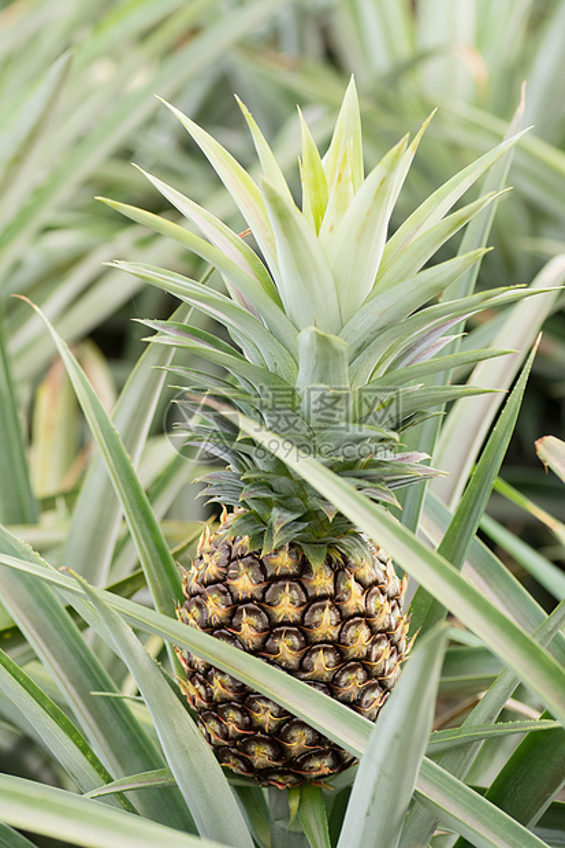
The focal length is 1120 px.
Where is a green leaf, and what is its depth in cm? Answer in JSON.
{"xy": [125, 487], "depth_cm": 57.7}
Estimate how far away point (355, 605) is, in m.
0.53
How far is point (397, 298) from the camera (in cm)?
48.9
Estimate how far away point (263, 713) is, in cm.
52.8
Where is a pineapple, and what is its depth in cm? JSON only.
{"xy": [324, 405], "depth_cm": 51.2}
